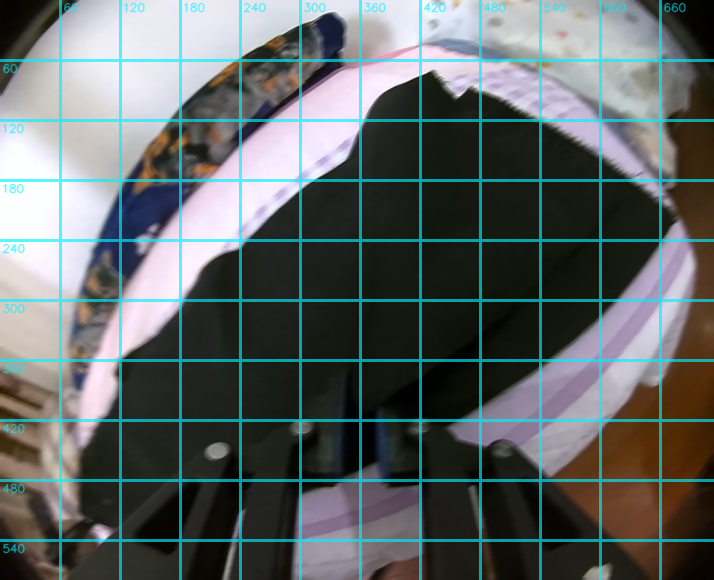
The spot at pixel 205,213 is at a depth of thirty-three centimetres.
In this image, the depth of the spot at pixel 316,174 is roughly twenty-three centimetres.
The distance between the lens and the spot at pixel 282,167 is twenty-seven centimetres.
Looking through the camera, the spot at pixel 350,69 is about thirty-four centimetres away.
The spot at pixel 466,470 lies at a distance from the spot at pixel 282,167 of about thirty-one centimetres.
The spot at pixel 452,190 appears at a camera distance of fourteen centimetres.
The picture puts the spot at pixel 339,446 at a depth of eight centimetres.
